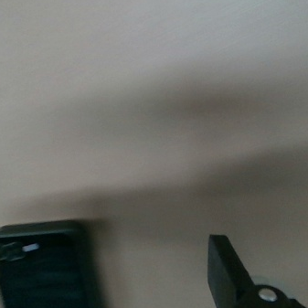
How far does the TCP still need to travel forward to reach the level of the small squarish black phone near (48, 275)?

Still 0.061 metres.

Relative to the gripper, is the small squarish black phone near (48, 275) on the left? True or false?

true

